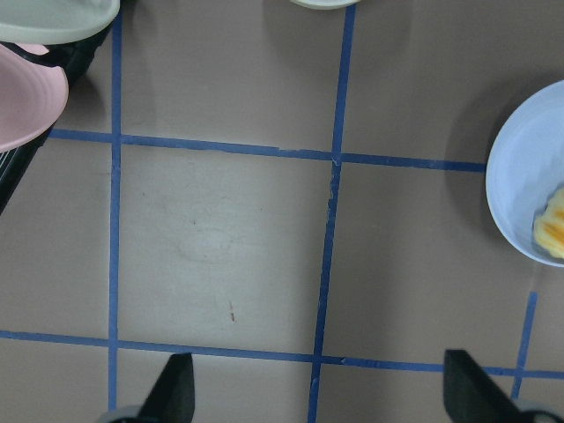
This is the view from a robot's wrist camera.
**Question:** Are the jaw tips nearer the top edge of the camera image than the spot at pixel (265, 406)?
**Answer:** yes

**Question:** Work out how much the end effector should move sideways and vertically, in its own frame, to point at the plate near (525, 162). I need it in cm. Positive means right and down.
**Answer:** (25, -8)

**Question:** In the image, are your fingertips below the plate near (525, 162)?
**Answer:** yes

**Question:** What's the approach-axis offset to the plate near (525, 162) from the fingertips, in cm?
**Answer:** 30

